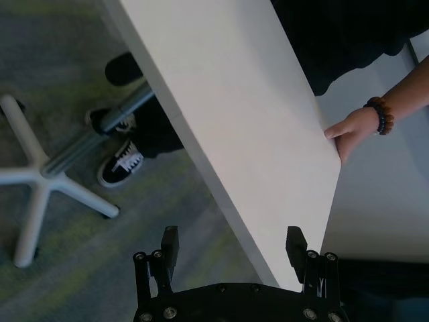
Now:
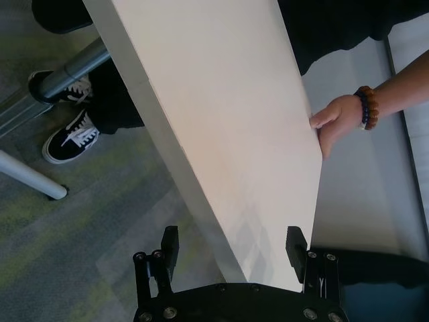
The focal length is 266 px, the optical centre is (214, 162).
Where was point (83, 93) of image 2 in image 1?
[128, 125]
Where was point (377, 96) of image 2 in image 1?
[388, 102]
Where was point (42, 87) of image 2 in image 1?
[102, 123]
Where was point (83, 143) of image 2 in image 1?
[130, 168]
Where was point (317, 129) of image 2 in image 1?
[335, 140]
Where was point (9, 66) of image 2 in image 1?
[71, 108]
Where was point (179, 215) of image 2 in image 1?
[218, 230]
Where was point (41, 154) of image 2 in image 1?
[97, 179]
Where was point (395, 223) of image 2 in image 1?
out of view
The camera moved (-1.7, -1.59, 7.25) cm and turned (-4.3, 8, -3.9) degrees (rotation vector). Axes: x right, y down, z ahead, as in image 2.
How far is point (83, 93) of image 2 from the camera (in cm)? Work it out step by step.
Match in image 1: (128, 125)
Lens distortion: small
Corrected for the turn = (128, 125) rotated by (4.3, -8, 3.9) degrees = (87, 94)
Parallax in x = 87 − 83 = 4 px, too small to triangulate
Estimated depth ≈ 88.2 cm
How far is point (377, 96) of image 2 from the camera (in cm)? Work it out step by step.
Match in image 1: (388, 102)
Lens distortion: small
Corrected for the turn = (388, 102) rotated by (4.3, -8, 3.9) degrees = (346, 96)
Parallax in x = 346 − 377 = -31 px
Pixels from centre = 346 − 214 = 132 px
Depth = (focal length × move right − pixels from centre × move ahead) / parallax = (266 × (-1.7) − 132 × 7.25) / (-31) = (-452.2 − 957) / (-31) = -1409.2 / (-31) = 45.5 cm
